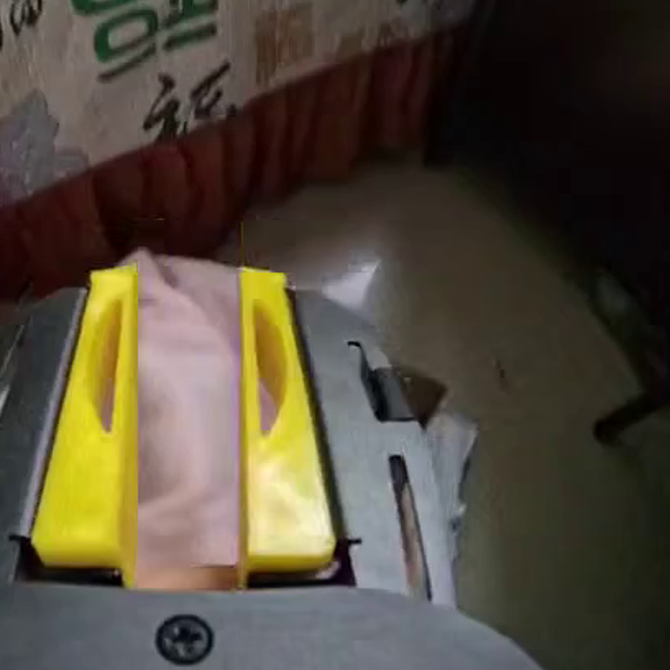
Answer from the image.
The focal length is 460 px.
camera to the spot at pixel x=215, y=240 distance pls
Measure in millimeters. About 731 millimeters from the camera.
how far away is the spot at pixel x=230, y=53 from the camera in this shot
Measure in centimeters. It's 49.3 centimeters away.
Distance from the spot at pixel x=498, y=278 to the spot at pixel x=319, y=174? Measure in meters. Approximately 0.398 meters.
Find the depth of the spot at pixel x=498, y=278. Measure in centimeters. Depth: 90.2 centimeters.
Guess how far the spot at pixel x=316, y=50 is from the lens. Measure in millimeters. Estimated at 579 millimeters.
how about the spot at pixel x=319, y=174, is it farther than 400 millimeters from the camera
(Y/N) Y
